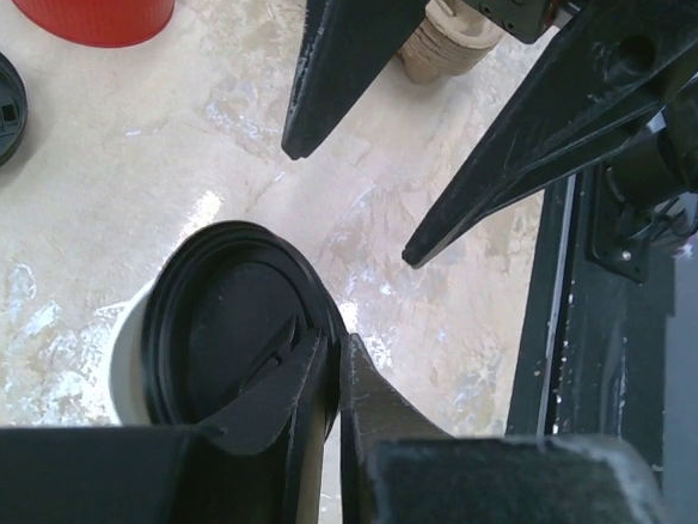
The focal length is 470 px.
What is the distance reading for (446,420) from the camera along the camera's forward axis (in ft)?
1.08

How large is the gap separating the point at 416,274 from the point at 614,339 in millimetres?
199

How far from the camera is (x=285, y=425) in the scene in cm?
7.6

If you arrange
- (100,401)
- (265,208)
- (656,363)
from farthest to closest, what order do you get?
(656,363) → (265,208) → (100,401)

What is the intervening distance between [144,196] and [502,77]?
361 millimetres

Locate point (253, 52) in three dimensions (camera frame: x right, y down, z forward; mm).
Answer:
(-74, -163, 363)

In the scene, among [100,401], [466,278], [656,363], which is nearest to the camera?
[100,401]

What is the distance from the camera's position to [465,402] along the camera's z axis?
0.34m

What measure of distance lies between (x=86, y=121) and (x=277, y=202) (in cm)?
13.1

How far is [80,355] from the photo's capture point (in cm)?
25.9

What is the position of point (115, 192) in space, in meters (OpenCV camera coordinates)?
(-0.146, -0.044, 0.292)

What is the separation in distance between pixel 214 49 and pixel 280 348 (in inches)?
11.01

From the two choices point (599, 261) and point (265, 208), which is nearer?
point (265, 208)

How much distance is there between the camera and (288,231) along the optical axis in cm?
32.8

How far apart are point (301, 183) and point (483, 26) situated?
188mm

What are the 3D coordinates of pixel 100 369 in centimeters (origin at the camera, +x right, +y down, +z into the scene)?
(-13.8, 6.0, 26.1)

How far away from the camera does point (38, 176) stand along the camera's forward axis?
0.28 meters

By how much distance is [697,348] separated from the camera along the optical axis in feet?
1.44

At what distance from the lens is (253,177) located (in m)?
0.33

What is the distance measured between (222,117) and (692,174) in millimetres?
379

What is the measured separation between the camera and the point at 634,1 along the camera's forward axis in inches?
3.17

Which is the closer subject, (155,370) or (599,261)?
(155,370)

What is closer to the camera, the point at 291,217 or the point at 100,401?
the point at 100,401
